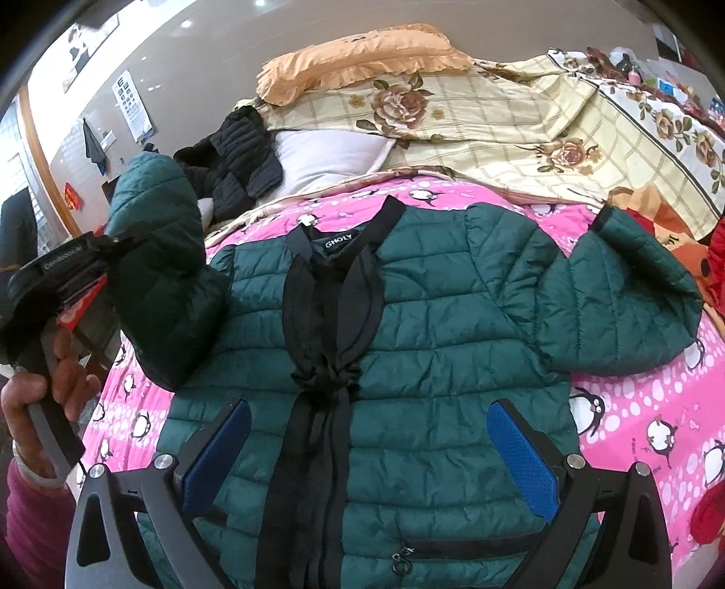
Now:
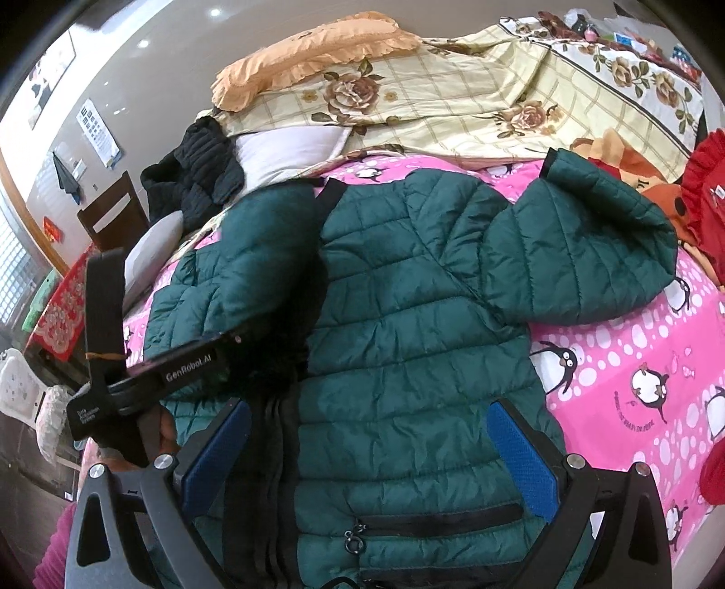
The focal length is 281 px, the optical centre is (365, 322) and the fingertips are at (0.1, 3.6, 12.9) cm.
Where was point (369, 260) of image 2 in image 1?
[428, 289]
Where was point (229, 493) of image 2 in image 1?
[267, 510]
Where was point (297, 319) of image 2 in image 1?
[350, 338]
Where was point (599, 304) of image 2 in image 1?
[632, 360]
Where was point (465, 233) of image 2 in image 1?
[523, 277]
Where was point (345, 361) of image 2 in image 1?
[400, 389]
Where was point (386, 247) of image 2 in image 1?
[446, 279]
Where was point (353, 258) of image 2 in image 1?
[411, 284]
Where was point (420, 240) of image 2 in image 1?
[479, 277]
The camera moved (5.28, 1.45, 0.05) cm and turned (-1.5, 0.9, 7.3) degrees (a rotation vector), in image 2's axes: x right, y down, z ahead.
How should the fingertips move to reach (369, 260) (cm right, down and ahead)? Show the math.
In image 1: (428, 289)
Lens distortion: small
Without the rotation = (428, 289) rotated by (1.5, -0.9, -7.3) degrees = (418, 274)
Disparity in x = 418 - 369 = 49 px
Pixels from centre = 418 - 365 = 53 px
Depth = (focal length · move right - pixels from centre · move ahead) / disparity = (281 · 5.28 - 53 · 0.05) / 49 = (1483.68 - 2.65) / 49 = 1481.03 / 49 = 30.2 cm
Right of the camera ≈ 0.5 cm
Down from the camera ≈ -6.8 cm
From the fingertips = (right, down, depth) - fingertips = (0.5, -6.8, 30.2) - (0.1, 3.6, 12.9) = (0.4, -10.4, 17.3) cm
Between the fingers? no
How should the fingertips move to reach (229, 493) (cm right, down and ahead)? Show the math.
In image 1: (267, 510)
Lens distortion: too large to triangulate
Depth ≈ 18.5 cm
Right of the camera ≈ -11.5 cm
Down from the camera ≈ 14.6 cm
From the fingertips = (right, down, depth) - fingertips = (-11.5, 14.6, 18.5) - (0.1, 3.6, 12.9) = (-11.6, 11.0, 5.6) cm
Between the fingers? no
